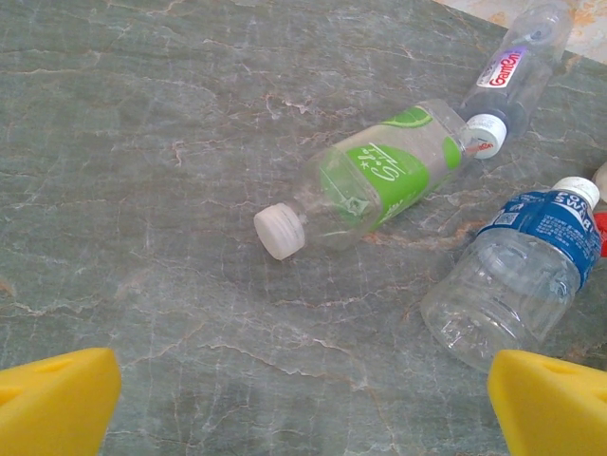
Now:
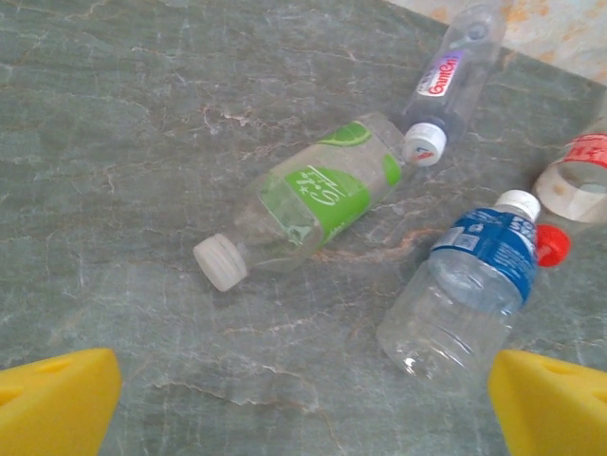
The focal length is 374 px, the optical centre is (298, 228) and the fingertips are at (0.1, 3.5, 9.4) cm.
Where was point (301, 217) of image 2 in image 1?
[362, 190]
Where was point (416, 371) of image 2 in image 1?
[469, 359]
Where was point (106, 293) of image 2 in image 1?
[169, 256]
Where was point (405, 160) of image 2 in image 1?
[464, 146]
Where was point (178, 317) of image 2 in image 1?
[234, 284]
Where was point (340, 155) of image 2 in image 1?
[400, 135]
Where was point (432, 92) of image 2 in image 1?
[493, 84]
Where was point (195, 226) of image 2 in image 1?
[254, 201]
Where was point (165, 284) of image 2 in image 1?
[223, 252]
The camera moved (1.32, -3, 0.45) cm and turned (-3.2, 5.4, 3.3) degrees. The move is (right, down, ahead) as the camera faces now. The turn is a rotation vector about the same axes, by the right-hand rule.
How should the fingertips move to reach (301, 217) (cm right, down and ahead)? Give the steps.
Match in image 1: (362, 190)
Lens distortion: small
With the camera's turn undone = (362, 190) rotated by (3.2, -5.4, -3.3) degrees = (324, 167)
Parallax in y = 167 - 217 = -50 px
Pixels from centre = 167 - 228 = -61 px
Depth = (focal length · move down - pixels from centre · move ahead) / parallax = (374 · (-3) - (-61) · 0.45) / (-50) = (-1122 - (-27.45)) / (-50) = -1094.55 / (-50) = 21.9 cm
Right of the camera = (x - centre x) · depth / focal length = (301 - 298) · 21.9 / 374 = 0.2 cm
Down from the camera = (y - centre y) · depth / focal length = (217 - 228) · 21.9 / 374 = -0.6 cm
From the fingertips = (right, down, depth) - fingertips = (0.2, -0.6, 21.9) - (0.1, 3.5, 9.4) = (0.1, -4.1, 12.5) cm
Would the fingertips close on that exact spot? no
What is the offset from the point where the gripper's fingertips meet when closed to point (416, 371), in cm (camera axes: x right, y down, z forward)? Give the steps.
Match in image 1: (469, 359)
Lens distortion: small
With the camera's turn undone = (469, 359) rotated by (3.2, -5.4, -3.3) degrees = (432, 323)
Parallax in y = 323 - 371 = -48 px
Pixels from centre = 323 - 228 = 95 px
Depth = (focal length · move down - pixels from centre · move ahead) / parallax = (374 · (-3) - 95 · 0.45) / (-48) = (-1122 - 42.75) / (-48) = -1164.75 / (-48) = 24.3 cm
Right of the camera = (x - centre x) · depth / focal length = (416 - 298) · 24.3 / 374 = 7.7 cm
Down from the camera = (y - centre y) · depth / focal length = (371 - 228) · 24.3 / 374 = 9.3 cm
From the fingertips = (right, down, depth) - fingertips = (7.7, 9.3, 24.3) - (0.1, 3.5, 9.4) = (7.6, 5.8, 14.9) cm
Would the fingertips close on that exact spot? no
